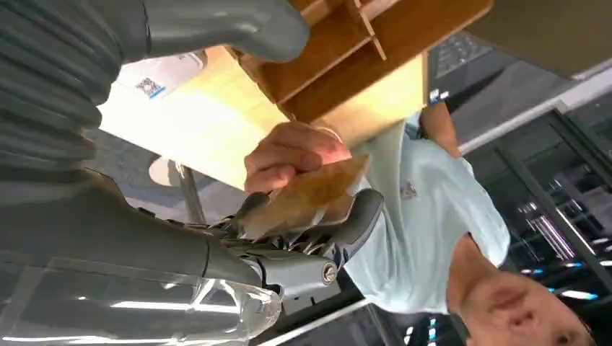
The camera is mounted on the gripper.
the white sensor @ 154,78/the spot at pixel 353,22 farther from lens: the white sensor @ 154,78
dist the spot at pixel 123,91 to the white sensor @ 154,78: 0.04 m
deeper of the spot at pixel 123,91 and the spot at pixel 390,141: the spot at pixel 390,141
depth to the spot at pixel 316,32: 0.29 m
farther of the spot at pixel 575,58 and the spot at pixel 149,65: the spot at pixel 149,65
lens-to-spot at pixel 538,42 distance: 0.27 m
